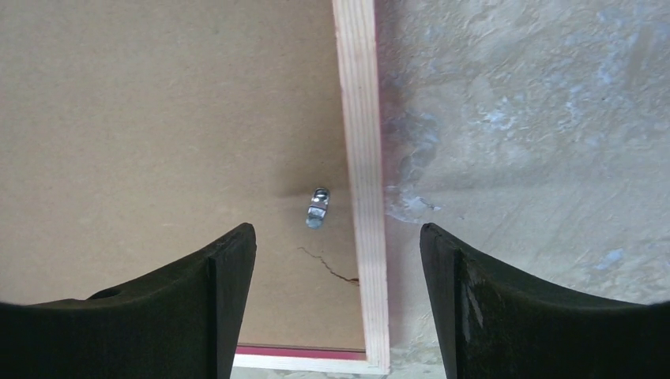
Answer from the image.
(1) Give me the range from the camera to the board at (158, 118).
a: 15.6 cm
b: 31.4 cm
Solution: a
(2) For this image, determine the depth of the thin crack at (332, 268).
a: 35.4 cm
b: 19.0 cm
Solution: b
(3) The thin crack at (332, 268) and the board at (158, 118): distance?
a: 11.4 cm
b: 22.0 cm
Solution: a
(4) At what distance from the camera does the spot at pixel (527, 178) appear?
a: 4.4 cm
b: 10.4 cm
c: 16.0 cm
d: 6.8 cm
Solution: c
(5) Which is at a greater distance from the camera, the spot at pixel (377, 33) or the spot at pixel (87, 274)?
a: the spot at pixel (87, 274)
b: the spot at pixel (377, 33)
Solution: a
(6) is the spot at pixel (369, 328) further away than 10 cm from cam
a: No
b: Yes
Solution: b
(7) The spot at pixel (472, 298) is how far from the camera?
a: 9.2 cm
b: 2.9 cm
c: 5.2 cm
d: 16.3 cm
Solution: a
